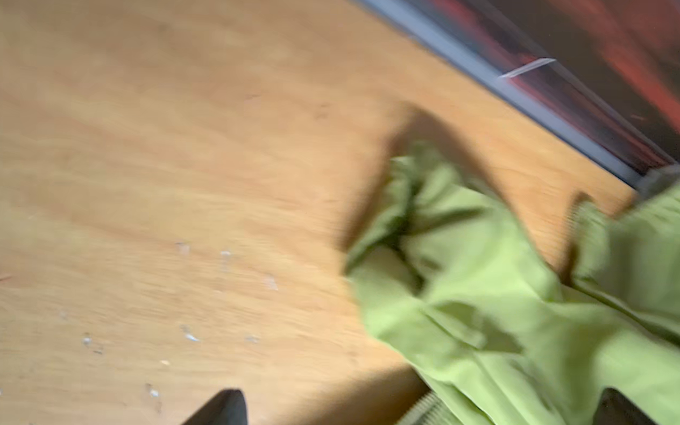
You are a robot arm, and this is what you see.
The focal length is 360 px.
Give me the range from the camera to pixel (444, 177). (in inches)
10.4 inches
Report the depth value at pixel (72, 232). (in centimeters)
21.9 centimeters
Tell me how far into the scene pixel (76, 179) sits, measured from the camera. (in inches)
8.7 inches
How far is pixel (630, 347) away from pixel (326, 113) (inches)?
12.0 inches
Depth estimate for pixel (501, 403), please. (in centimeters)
24.8 centimeters
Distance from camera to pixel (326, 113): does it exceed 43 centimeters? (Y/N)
N
